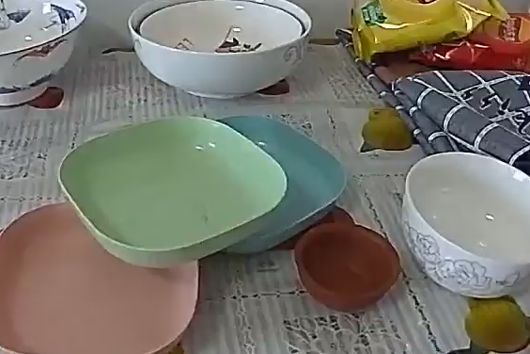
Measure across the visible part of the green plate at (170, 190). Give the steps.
Real size ≈ 14.1 cm
Opposite edges: (84, 220), (268, 154)
Apparent size = √((268 − 84)² + (220 − 154)²) = 195 px
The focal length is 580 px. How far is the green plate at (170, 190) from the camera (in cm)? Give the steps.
Distance from the camera = focal length × real size / apparent size = 580 × 14.1 / 195 = 41.9 cm
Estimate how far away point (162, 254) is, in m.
0.341
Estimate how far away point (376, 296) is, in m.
0.354
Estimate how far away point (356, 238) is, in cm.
39.8
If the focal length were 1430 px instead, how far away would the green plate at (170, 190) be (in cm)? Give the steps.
Distance from the camera = focal length × real size / apparent size = 1430 × 14.1 / 195 = 103.4 cm
